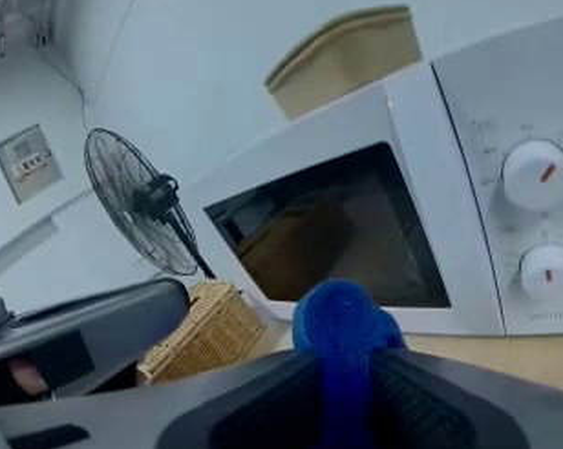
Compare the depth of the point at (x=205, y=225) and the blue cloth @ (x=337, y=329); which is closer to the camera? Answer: The blue cloth @ (x=337, y=329).
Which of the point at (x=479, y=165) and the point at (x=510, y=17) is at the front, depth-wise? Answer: The point at (x=479, y=165).
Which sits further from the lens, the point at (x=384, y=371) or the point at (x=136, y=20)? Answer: The point at (x=136, y=20).
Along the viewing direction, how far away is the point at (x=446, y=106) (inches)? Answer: 5.0 inches.
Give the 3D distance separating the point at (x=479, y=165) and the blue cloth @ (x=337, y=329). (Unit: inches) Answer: 4.9 inches.
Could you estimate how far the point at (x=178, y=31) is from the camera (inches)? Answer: 49.4 inches.
